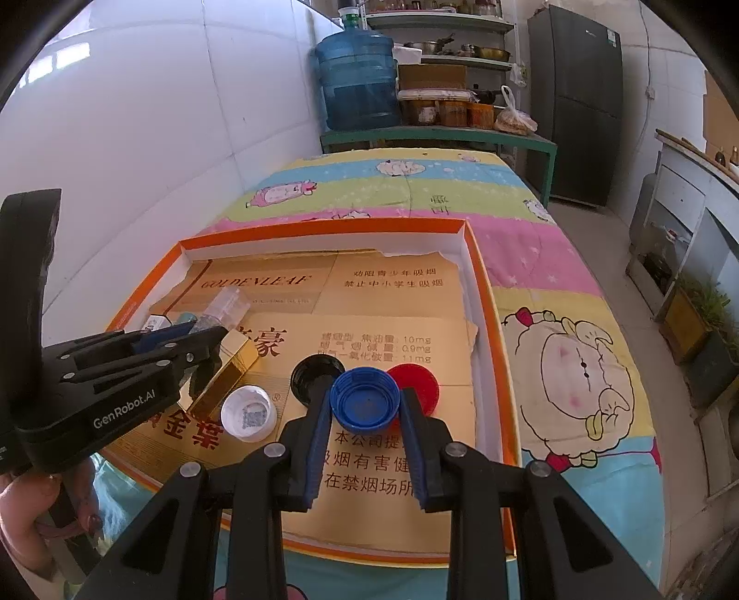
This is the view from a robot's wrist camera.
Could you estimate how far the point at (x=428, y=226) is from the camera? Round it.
22 cm.
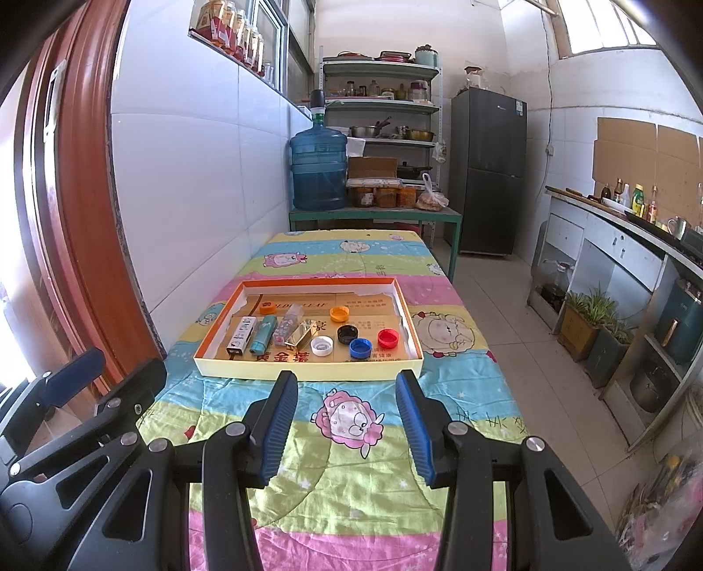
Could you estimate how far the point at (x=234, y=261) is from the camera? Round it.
63 cm.
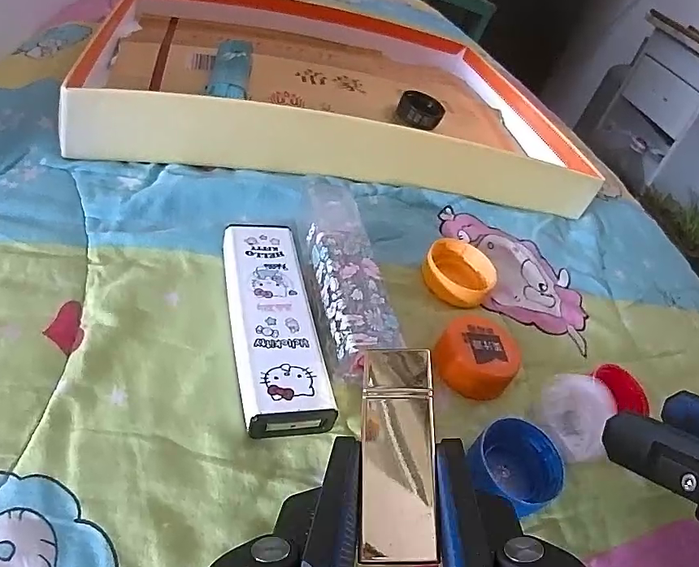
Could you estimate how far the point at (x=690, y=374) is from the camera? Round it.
22 cm.
